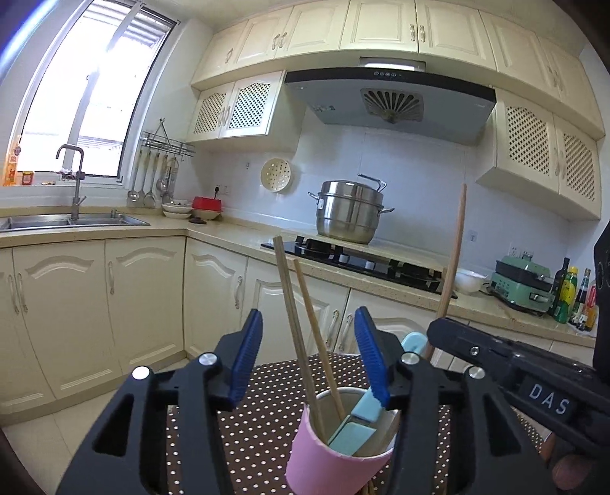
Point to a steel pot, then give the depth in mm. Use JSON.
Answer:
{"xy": [351, 211], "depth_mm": 904}

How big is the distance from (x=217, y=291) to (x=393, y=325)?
0.718m

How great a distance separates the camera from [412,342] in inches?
6.81

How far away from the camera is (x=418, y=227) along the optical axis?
1.115 metres

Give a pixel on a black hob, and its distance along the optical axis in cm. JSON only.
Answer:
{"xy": [362, 261], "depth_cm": 86.3}

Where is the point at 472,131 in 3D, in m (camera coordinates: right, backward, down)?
(0.781, -0.792, -0.585)

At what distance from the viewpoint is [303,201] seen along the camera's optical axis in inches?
54.28

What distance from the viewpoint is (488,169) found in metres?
0.729

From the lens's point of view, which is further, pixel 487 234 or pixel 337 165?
pixel 337 165

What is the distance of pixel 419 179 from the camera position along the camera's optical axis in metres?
1.087

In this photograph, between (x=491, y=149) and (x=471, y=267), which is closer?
(x=491, y=149)

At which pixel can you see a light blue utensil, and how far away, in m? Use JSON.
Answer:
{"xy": [358, 419], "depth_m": 0.157}

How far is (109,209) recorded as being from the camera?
98.3cm

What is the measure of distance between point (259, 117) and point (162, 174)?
0.758 metres

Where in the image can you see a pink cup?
[336,463]

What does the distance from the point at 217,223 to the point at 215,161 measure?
0.587m

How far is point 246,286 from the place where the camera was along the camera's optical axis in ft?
2.901

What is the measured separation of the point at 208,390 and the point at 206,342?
1.157 metres

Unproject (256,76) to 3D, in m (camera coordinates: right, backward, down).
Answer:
(-0.304, -1.097, -1.087)

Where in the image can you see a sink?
(66,221)

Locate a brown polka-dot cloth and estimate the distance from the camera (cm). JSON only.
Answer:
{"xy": [252, 415], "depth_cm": 23.3}

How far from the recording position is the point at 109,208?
0.984 metres

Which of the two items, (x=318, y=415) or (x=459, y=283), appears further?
(x=459, y=283)
